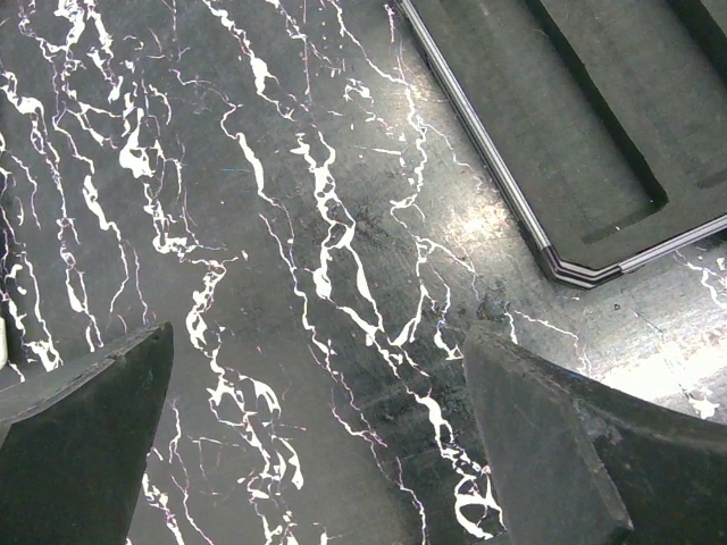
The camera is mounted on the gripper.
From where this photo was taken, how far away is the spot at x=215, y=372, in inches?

approx. 13.9 inches

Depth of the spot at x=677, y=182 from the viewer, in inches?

approx. 9.1 inches

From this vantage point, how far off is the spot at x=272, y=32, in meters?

approx. 0.354 meters

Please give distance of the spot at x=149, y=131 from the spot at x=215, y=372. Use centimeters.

approx. 20.0 centimeters

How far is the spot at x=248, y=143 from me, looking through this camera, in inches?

approx. 14.0 inches

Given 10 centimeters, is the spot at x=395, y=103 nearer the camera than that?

no

